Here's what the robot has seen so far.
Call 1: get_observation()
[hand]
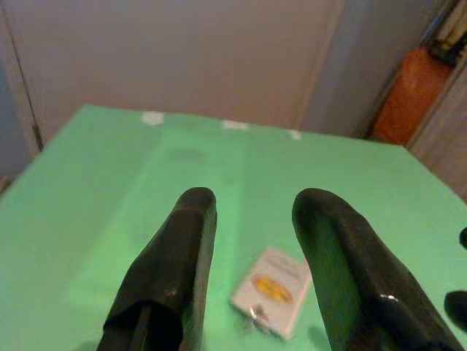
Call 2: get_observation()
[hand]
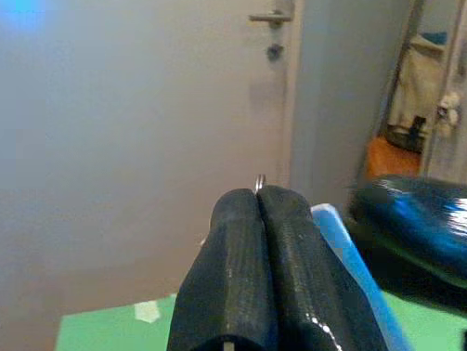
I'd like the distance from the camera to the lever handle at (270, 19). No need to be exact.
910mm

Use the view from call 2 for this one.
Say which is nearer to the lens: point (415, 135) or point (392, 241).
point (392, 241)

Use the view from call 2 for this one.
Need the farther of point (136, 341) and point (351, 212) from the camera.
point (136, 341)

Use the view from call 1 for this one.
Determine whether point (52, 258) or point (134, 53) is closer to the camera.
point (52, 258)

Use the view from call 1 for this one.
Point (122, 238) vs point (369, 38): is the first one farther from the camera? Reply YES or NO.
NO

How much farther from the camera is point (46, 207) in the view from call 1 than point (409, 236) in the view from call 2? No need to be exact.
163mm

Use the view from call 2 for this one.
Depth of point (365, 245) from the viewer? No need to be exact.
116mm

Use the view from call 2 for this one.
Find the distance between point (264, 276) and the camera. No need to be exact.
63mm

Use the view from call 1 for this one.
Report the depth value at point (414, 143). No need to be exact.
892mm

